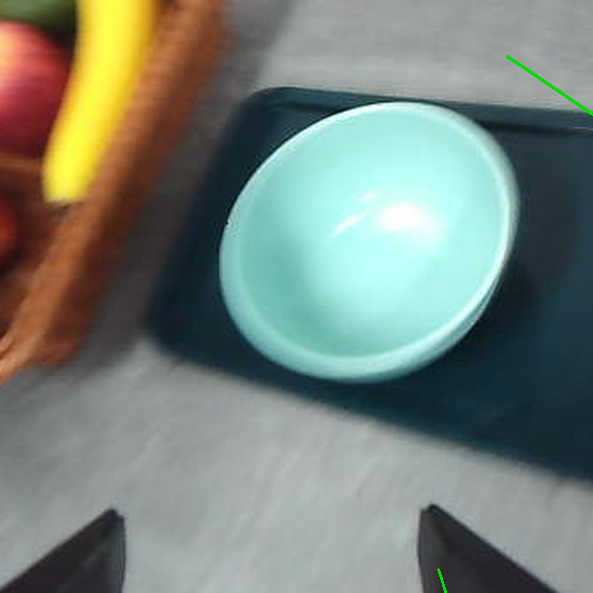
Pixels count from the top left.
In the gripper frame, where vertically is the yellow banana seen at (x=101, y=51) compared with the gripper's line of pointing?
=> 6.7 centimeters up.
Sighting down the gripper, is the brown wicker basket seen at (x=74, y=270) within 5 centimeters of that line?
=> No.
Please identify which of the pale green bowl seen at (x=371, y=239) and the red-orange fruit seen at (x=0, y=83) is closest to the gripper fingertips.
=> The pale green bowl.
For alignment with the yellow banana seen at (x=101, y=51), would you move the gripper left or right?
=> Left.
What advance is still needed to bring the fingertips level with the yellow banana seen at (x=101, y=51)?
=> 34.7 centimeters.
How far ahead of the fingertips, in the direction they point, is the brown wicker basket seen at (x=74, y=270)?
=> 25.8 centimeters.
